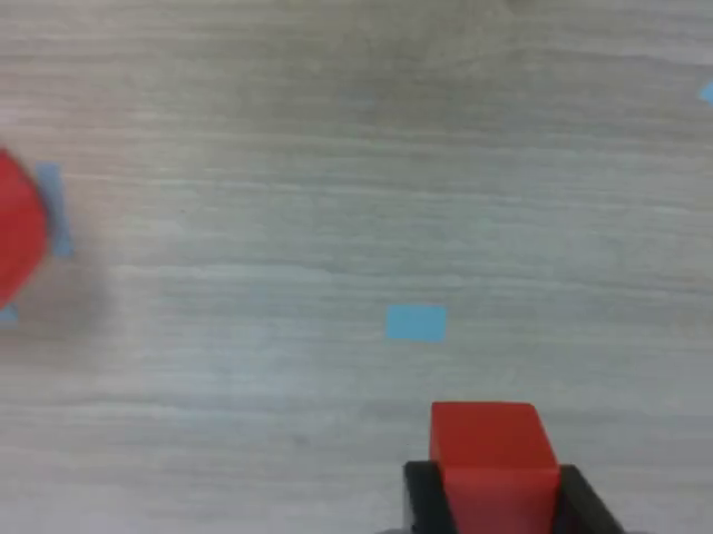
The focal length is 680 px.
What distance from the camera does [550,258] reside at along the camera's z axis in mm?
301

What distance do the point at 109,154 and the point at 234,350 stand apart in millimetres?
108

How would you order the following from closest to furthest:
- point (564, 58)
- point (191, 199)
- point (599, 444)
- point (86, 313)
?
point (564, 58) < point (191, 199) < point (86, 313) < point (599, 444)

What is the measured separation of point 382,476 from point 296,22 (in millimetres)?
234

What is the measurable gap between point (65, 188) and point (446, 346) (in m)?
0.184

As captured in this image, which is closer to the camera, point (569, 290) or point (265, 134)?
point (265, 134)

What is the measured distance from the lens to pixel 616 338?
0.320 meters

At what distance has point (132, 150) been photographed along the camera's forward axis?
0.281 metres

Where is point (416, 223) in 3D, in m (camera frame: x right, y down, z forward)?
(0.026, -0.020, 0.294)

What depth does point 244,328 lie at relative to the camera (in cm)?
32.2

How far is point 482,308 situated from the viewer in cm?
31.4

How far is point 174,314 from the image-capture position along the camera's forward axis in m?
0.319

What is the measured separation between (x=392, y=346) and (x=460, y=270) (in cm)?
5.1

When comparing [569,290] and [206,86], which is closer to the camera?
[206,86]

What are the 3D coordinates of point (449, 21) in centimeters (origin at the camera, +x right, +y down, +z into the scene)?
(3.5, -9.2, 25.3)

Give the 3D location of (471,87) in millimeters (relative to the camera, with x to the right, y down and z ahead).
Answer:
(45, -71, 265)

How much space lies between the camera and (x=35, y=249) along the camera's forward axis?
0.922 feet

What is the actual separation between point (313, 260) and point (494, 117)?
0.099 metres

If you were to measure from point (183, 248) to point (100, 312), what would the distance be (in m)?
0.054

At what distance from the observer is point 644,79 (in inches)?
10.32

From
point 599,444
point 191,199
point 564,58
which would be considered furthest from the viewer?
point 599,444

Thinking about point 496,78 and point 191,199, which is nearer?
point 496,78

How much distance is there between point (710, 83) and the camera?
263 mm
